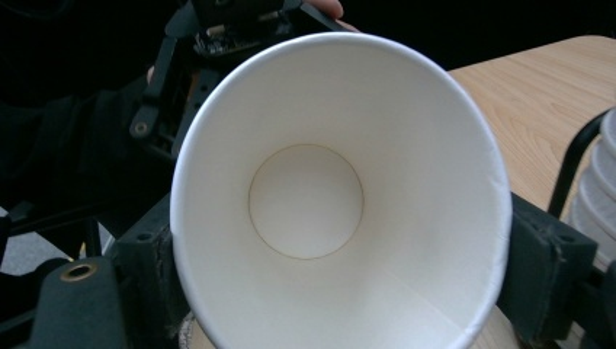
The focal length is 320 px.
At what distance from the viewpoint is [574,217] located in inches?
5.75

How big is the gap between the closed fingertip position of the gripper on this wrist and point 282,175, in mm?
19

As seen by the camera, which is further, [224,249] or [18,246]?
[18,246]

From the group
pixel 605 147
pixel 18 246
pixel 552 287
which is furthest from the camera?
pixel 18 246

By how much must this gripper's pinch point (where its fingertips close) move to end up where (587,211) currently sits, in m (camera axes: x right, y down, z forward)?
(0.111, 0.009, 0.021)

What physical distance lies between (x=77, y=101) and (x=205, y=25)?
29.1 cm

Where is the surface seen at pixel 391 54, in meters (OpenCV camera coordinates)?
(0.019, -0.027, 0.071)

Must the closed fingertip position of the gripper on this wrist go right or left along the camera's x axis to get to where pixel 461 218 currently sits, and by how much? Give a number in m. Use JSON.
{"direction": "right", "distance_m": 0.029}

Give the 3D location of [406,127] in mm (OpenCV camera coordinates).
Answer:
(26, -13, 85)

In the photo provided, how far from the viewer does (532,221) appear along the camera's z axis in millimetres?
65

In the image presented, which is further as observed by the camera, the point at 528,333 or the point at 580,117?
the point at 580,117

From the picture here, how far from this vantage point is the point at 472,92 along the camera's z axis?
433mm

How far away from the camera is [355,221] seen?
113 millimetres

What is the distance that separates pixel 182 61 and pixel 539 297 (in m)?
0.170

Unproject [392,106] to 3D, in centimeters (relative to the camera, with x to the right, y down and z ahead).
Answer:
(2.3, -1.8, 8.3)

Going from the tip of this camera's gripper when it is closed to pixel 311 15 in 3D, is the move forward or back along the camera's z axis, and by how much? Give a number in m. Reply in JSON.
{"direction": "forward", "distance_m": 0.056}

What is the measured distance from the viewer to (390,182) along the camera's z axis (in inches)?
3.85

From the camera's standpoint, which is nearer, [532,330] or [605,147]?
[532,330]

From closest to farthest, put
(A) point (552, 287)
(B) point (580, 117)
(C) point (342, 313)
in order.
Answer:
1. (A) point (552, 287)
2. (C) point (342, 313)
3. (B) point (580, 117)

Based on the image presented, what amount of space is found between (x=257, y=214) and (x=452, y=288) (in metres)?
0.062

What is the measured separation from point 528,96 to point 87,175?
537 millimetres

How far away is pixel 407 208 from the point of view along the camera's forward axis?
92 mm

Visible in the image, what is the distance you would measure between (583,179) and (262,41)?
0.539ft

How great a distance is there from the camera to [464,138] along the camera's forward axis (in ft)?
0.247

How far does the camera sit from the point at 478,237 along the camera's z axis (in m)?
0.072

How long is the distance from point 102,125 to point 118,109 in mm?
29

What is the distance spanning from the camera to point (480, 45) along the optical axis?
1.250 metres
